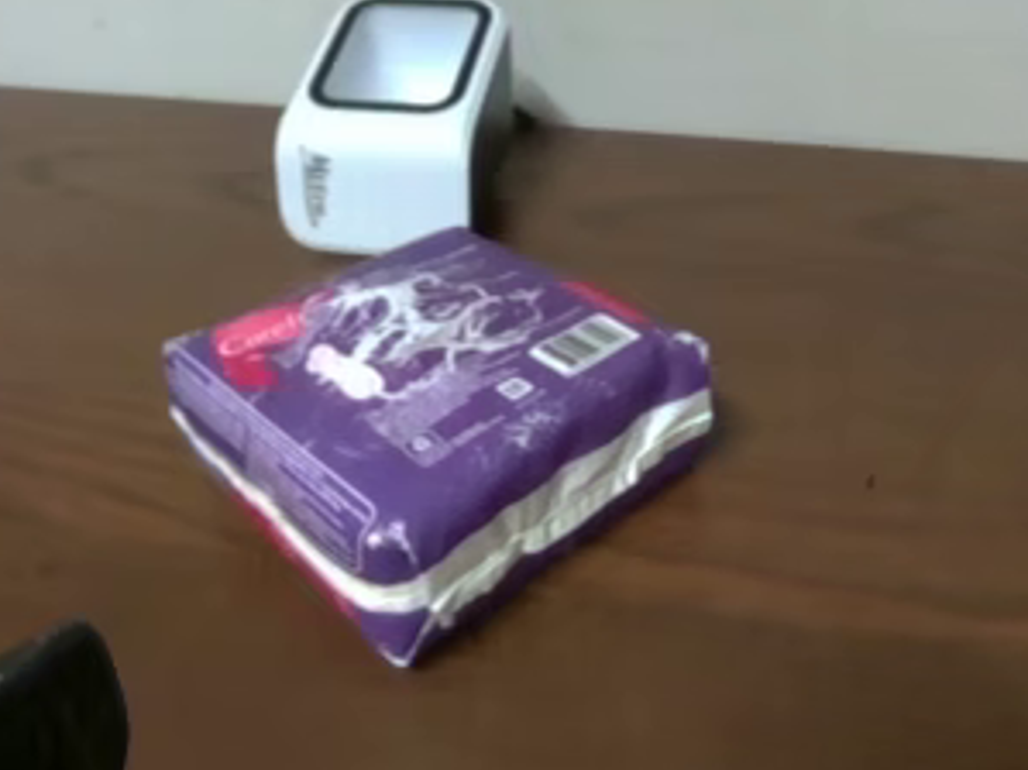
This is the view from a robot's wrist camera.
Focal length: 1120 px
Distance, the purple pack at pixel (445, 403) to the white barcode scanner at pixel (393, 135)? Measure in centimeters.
19.3 centimetres
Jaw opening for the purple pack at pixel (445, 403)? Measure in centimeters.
11.9 centimetres
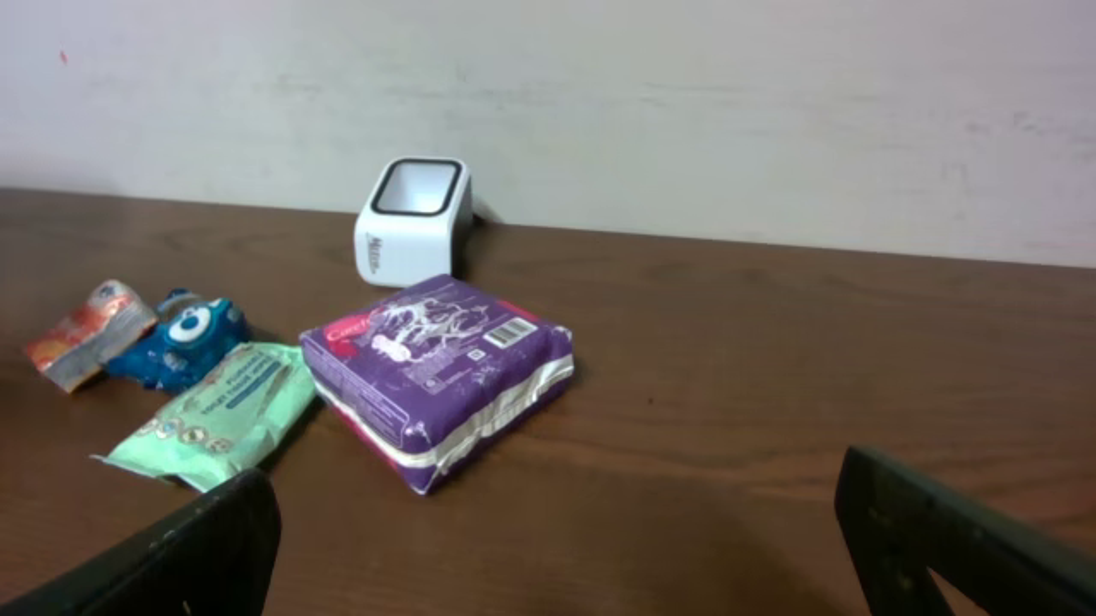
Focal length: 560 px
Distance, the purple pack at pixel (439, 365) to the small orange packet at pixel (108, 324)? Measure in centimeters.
24.9 centimetres
